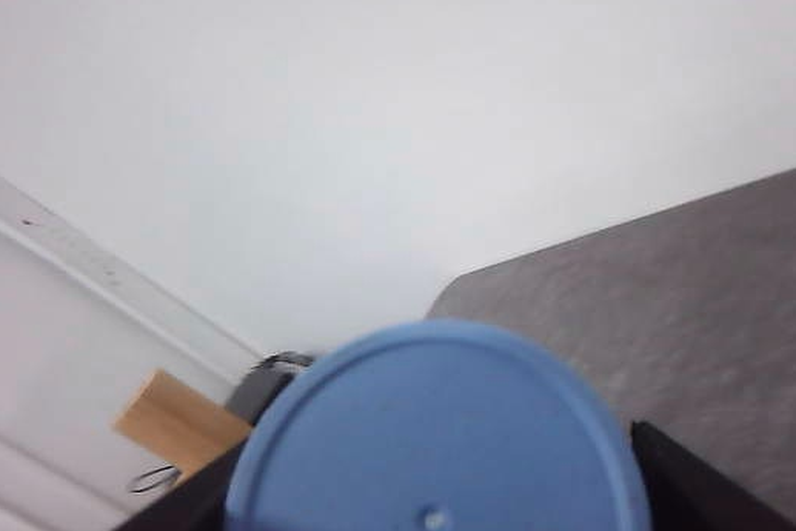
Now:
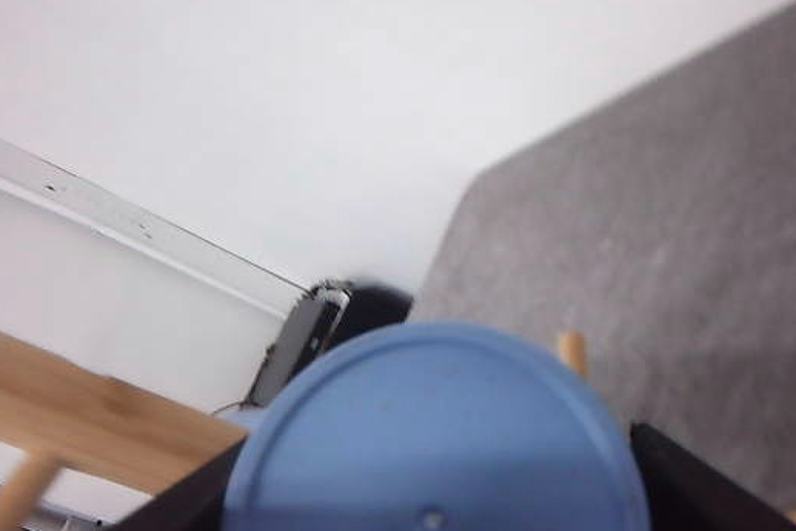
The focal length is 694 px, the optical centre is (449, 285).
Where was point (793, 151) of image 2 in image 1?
[735, 309]
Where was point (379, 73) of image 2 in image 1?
[382, 177]
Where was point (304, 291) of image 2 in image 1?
[259, 360]
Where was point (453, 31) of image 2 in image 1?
[456, 155]
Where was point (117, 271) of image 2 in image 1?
[74, 316]
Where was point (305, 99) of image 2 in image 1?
[306, 187]
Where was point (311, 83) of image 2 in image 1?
[316, 175]
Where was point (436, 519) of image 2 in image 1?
moved
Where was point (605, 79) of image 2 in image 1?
[582, 216]
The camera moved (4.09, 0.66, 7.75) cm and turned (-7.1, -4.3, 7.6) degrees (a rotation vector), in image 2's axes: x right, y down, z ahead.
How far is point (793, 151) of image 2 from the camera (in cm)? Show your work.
Same point in image 1: (735, 309)
Lens distortion: small
Without the rotation = (735, 309) rotated by (7.1, 4.3, -7.6) degrees = (795, 179)
Shift in y = 179 - 151 = 28 px
Pixels from centre = 179 - 285 = -106 px
Depth = (focal length * move down - pixels from centre * move ahead) / shift = (694 * 0.66 - (-106) * 7.75) / 28 = (458.04 - (-821.5)) / 28 = 1279.54 / 28 = 45.7 cm
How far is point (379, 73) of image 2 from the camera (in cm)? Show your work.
Same point in image 1: (382, 177)
Lens distortion: small
Without the rotation = (382, 177) rotated by (7.1, 4.3, -7.6) degrees = (413, 94)
Shift in x = 413 - 379 = 34 px
Pixels from centre = 413 - 449 = -36 px
Depth = (focal length * move right - pixels from centre * move ahead) / shift = (694 * 4.09 - (-36) * 7.75) / 34 = (2838.46 - (-279)) / 34 = 3117.46 / 34 = 91.7 cm
